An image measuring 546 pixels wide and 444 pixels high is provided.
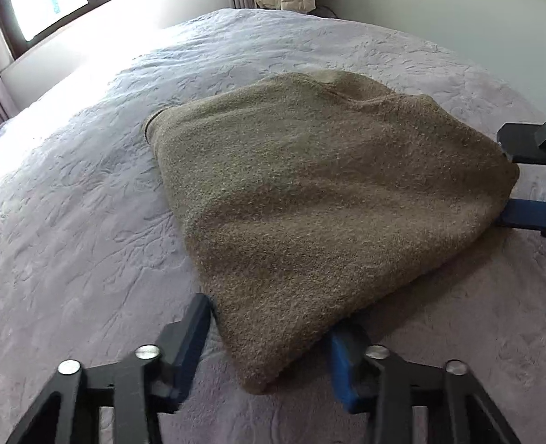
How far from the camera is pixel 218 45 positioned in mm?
554

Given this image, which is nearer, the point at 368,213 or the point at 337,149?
the point at 368,213

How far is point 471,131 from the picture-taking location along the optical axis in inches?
5.27

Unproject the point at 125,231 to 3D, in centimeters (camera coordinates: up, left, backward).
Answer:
(-0.8, 13.2, -22.1)

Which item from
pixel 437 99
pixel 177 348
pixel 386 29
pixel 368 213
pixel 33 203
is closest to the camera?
pixel 177 348

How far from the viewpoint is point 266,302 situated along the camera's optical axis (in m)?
0.112

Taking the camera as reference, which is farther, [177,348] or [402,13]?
[402,13]

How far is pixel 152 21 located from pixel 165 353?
6.222ft

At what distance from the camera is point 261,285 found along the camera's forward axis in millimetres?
118

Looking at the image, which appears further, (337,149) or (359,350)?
(337,149)

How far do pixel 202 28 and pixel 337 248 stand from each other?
3.348 ft

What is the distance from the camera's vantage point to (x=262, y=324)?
4.17 inches

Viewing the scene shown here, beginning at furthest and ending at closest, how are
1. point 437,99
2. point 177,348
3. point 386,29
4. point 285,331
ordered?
point 386,29
point 437,99
point 285,331
point 177,348

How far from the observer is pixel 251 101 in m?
0.215

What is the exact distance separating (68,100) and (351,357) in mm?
934

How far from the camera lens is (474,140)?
132mm

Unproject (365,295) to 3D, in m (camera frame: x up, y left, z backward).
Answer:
(-0.030, -0.038, -0.106)

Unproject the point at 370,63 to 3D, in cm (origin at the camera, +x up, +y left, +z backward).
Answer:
(22.1, -13.7, -31.9)

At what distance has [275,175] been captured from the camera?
0.504 feet

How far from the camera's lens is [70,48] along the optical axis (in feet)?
3.601

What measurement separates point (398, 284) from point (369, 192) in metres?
0.053

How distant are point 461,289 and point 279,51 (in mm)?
444

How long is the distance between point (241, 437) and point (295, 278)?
3.17 inches
